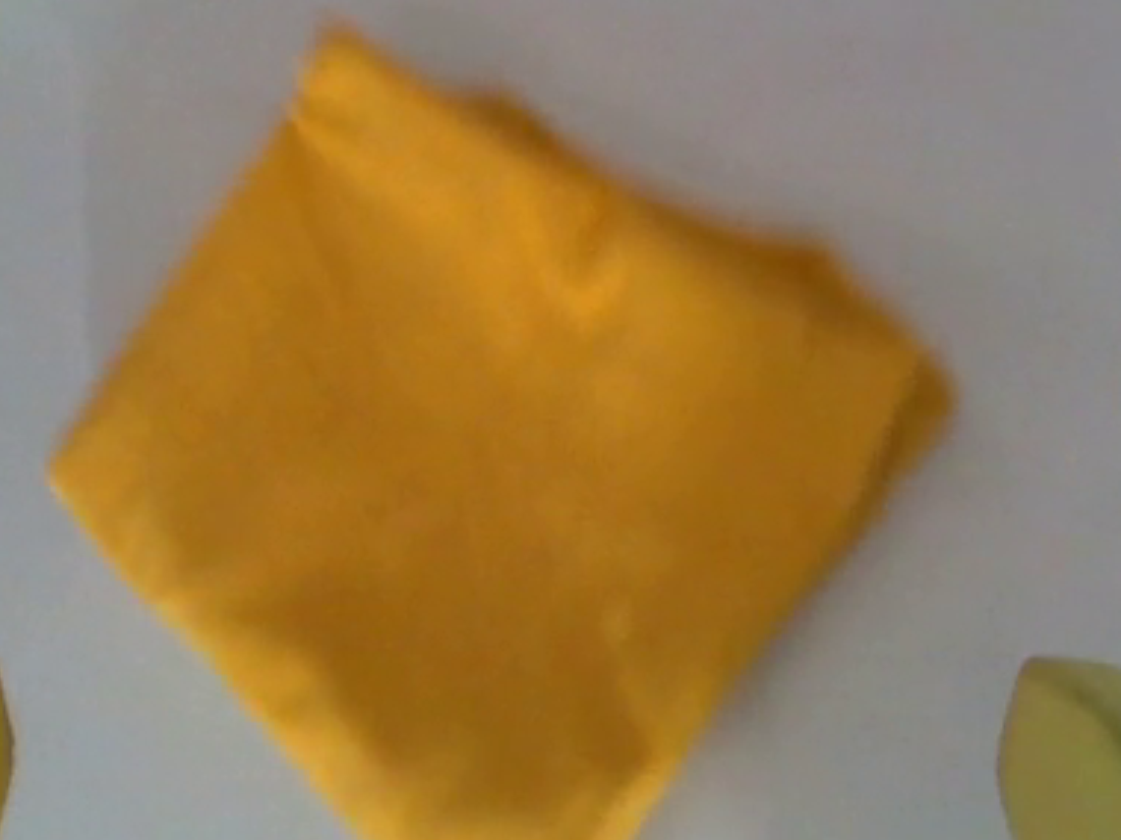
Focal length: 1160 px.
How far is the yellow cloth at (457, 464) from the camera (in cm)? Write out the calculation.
Actual size ≈ 20.3 cm
Edge pixels: (266, 721), (655, 201)
Size in the image = √((655 - 266)² + (721 - 201)²) = 649 px
Depth = focal length · actual size / size in the image = 1160 · 20.3 / 649 = 36.3 cm
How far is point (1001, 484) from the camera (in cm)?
32.5
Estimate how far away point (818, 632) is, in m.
0.332
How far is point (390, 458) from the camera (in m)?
0.392
